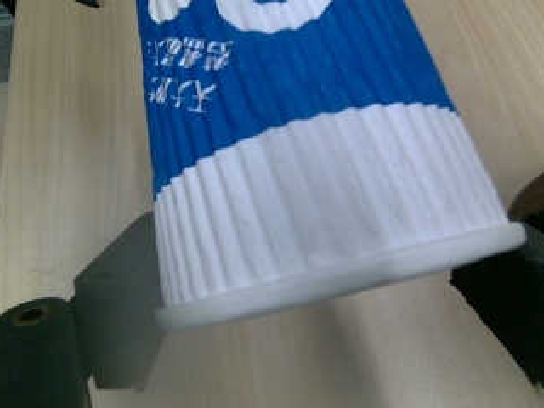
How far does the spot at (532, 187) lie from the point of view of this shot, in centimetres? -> Approx. 16.4 cm
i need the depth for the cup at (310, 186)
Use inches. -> Approx. 2.2 in
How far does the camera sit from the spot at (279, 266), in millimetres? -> Approx. 54 mm
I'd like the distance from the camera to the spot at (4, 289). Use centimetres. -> Approx. 16.5 cm
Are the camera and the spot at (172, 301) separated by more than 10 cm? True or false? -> False
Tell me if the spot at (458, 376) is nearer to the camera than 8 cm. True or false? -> False
